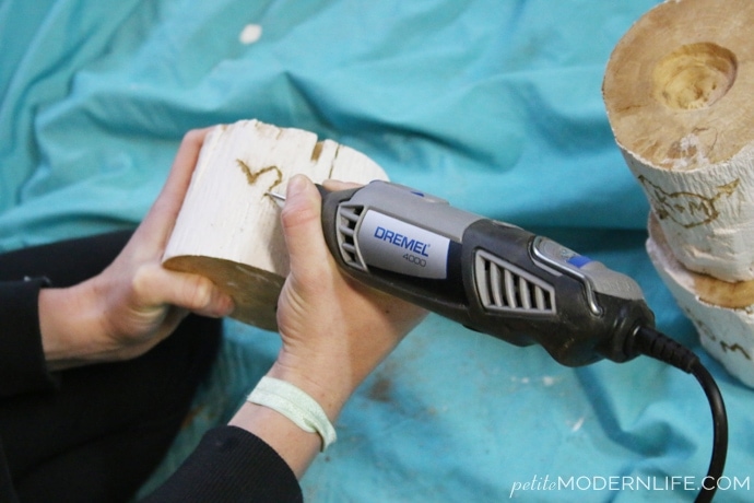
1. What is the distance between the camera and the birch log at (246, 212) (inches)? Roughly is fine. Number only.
29
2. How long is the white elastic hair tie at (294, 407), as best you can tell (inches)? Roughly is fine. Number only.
2
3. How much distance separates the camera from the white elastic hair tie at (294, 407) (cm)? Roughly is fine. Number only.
67
